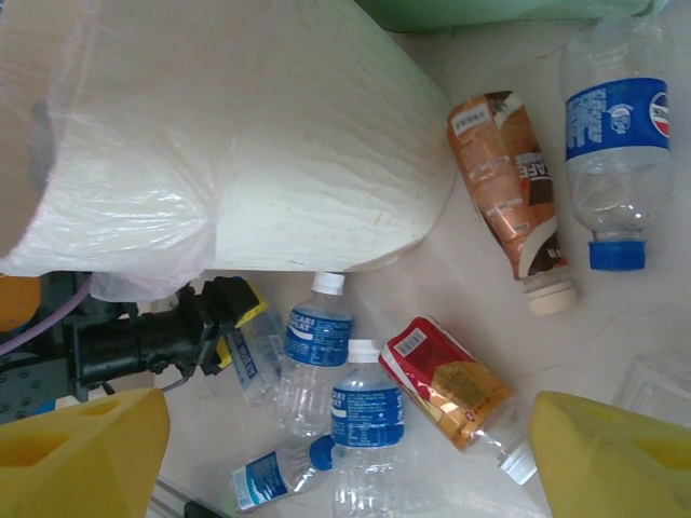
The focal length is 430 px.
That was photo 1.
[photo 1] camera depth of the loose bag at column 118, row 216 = 0.19 meters.
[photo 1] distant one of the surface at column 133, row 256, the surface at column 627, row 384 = The surface at column 627, row 384.
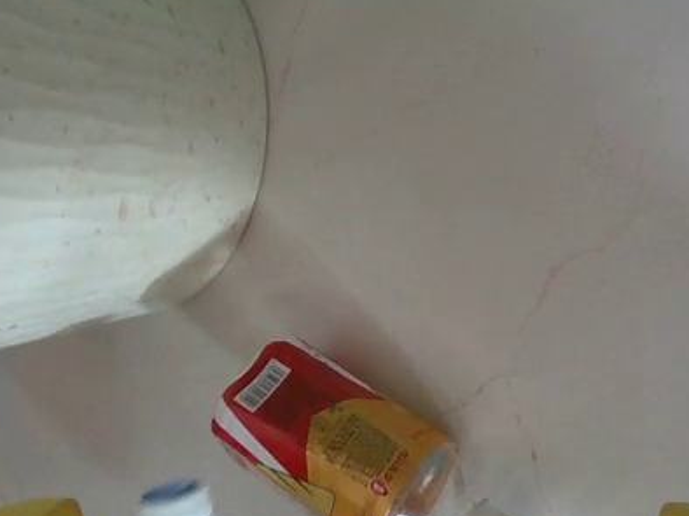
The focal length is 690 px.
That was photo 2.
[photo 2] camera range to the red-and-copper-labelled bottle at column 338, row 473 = 0.27 meters.
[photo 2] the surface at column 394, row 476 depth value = 0.26 meters.
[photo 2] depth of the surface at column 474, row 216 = 0.29 meters.
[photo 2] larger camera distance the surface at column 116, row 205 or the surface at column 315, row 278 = The surface at column 315, row 278.
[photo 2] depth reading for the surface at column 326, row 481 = 0.27 meters.
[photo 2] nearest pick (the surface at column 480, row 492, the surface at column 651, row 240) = The surface at column 651, row 240.
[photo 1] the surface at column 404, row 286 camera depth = 0.41 meters.
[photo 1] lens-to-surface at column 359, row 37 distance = 0.27 meters.
